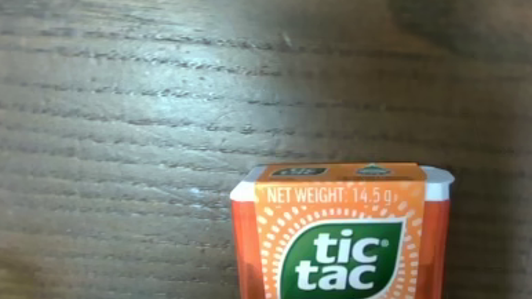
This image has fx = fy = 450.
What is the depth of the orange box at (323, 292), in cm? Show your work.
True size: about 3.3 cm
Opposite edges: (241, 292), (440, 292)
Apparent size = 440 - 241 = 199 px
Distance from the camera = focal length * true size / apparent size = 450 * 3.3 / 199 = 7.5 cm
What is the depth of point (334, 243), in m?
0.07
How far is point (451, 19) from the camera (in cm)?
8.1
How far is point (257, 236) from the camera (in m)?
0.07
